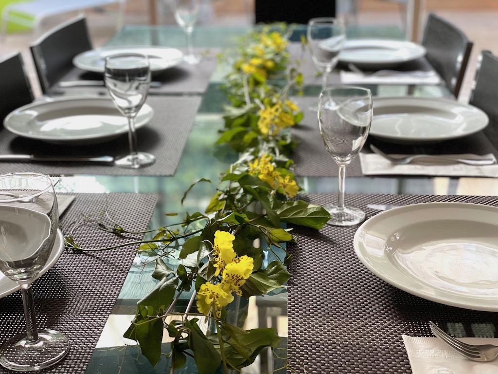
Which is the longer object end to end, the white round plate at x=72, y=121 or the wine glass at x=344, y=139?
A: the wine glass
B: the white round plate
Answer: B: the white round plate
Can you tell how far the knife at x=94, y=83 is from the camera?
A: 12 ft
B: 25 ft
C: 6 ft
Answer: C: 6 ft
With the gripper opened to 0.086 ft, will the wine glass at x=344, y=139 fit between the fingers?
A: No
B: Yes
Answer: A: No
